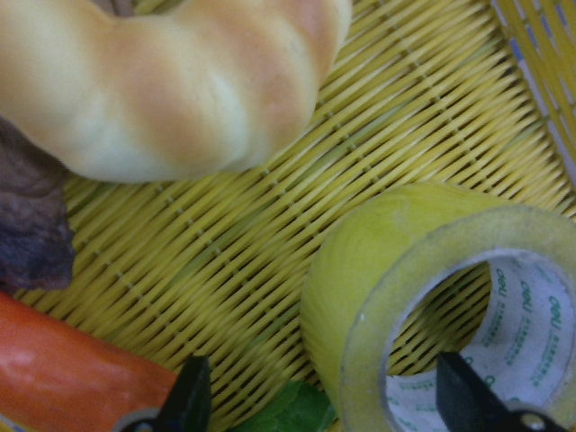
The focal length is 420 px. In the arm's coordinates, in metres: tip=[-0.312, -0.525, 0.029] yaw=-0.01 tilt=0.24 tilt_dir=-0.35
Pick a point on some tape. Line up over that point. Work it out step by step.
Tape: pixel (420, 233)
Where the gripper would land: (320, 366)
Gap right in the picture ≈ 0.028 m
Gap up in the picture ≈ 0.054 m
Picture right, in the arm's axes = (cos(yaw), sin(yaw)) = (cos(-0.01), sin(-0.01)) = (1.000, -0.010)
Picture up, in the arm's axes = (-sin(yaw), cos(yaw)) = (0.010, 1.000)
Move = gap right * picture right + gap up * picture up = 0.028 * (1.000, -0.010) + 0.054 * (0.010, 1.000) = (0.029, 0.054) m
Goal = tip + move = (-0.312, -0.525) + (0.029, 0.054) = (-0.283, -0.471) m
Distance to move = sqrt(0.029^2 + 0.054^2) = 0.061 m
Lined up before moving (within 0.02 m)? 0.061 >= 0.02, so no
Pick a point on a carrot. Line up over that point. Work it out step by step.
Carrot: pixel (67, 382)
Where the gripper would land: (320, 366)
Gap right in the picture ≈ -0.086 m
Gap up in the picture ≈ 0.011 m (as if seen from straight overhead; perspective puts the point's pixel below the landing spot)
Picture right, in the arm's axes = (cos(yaw), sin(yaw)) = (cos(-0.01), sin(-0.01)) = (1.000, -0.010)
Picture up, in the arm's axes = (-sin(yaw), cos(yaw)) = (0.010, 1.000)
Move = gap right * picture right + gap up * picture up = -0.086 * (1.000, -0.010) + 0.011 * (0.010, 1.000) = (-0.086, 0.012) m
Goal = tip + move = (-0.312, -0.525) + (-0.086, 0.012) = (-0.398, -0.513) m
Distance to move = sqrt((-0.086)^2 + 0.012^2) = 0.087 m
Lined up before moving (within 0.02 m)? 0.087 >= 0.02, so no
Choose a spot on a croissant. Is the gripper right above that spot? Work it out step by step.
Croissant: pixel (191, 92)
Where the gripper would land: (320, 366)
Gap right in the picture ≈ -0.042 m
Gap up in the picture ≈ 0.099 m
Picture right, in the arm's axes = (cos(yaw), sin(yaw)) = (cos(-0.01), sin(-0.01)) = (1.000, -0.010)
Picture up, in the arm's axes = (-sin(yaw), cos(yaw)) = (0.010, 1.000)
Move = gap right * picture right + gap up * picture up = -0.042 * (1.000, -0.010) + 0.099 * (0.010, 1.000) = (-0.041, 0.099) m
Goal = tip + move = (-0.312, -0.525) + (-0.041, 0.099) = (-0.353, -0.426) m
Distance to move = sqrt((-0.041)^2 + 0.099^2) = 0.107 m
Lined up (within 0.02 m)? 0.107 >= 0.02, so no
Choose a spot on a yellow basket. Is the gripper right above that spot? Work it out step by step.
Yellow basket: pixel (191, 267)
Where the gripper would land: (320, 366)
Gap right in the picture ≈ -0.046 m
Gap up in the picture ≈ 0.036 m
Picture right, in the arm's axes = (cos(yaw), sin(yaw)) = (cos(-0.01), sin(-0.01)) = (1.000, -0.010)
Picture up, in the arm's axes = (-sin(yaw), cos(yaw)) = (0.010, 1.000)
Move = gap right * picture right + gap up * picture up = -0.046 * (1.000, -0.010) + 0.036 * (0.010, 1.000) = (-0.046, 0.036) m
Goal = tip + move = (-0.312, -0.525) + (-0.046, 0.036) = (-0.358, -0.489) m
Distance to move = sqrt((-0.046)^2 + 0.036^2) = 0.058 m
Lined up (within 0.02 m)? 0.058 >= 0.02, so no
